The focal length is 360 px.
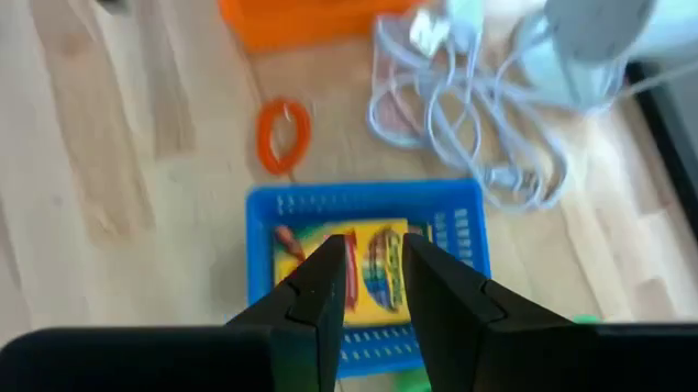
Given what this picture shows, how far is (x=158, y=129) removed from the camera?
0.862 feet

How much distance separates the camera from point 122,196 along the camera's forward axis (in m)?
0.251

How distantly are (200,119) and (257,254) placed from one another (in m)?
0.123

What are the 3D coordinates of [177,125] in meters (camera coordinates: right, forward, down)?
(-0.127, 0.266, -0.052)

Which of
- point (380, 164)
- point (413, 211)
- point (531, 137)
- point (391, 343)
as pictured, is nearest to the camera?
point (391, 343)

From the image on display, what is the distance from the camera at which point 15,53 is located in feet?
0.828

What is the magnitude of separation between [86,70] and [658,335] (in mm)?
333

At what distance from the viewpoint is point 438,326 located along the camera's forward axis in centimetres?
7.9

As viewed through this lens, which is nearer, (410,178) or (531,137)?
(410,178)

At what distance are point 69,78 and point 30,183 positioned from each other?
3.14 inches

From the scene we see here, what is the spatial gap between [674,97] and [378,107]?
0.967ft

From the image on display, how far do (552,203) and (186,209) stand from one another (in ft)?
0.978

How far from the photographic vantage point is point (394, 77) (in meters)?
0.271

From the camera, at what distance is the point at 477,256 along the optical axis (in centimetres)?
24.2

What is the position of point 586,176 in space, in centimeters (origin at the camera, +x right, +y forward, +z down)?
(21.8, 32.7, -1.8)

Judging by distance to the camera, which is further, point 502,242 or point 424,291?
point 502,242

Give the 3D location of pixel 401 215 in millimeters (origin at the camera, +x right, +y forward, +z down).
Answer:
(39, 266, 15)

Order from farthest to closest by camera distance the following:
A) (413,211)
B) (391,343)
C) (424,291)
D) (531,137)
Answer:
1. (531,137)
2. (413,211)
3. (391,343)
4. (424,291)

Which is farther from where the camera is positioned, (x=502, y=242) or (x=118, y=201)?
(x=502, y=242)

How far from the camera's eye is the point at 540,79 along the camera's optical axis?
321mm

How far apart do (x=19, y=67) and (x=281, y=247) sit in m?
0.226

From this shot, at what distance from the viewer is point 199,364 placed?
36 mm

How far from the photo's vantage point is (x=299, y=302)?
0.216 ft
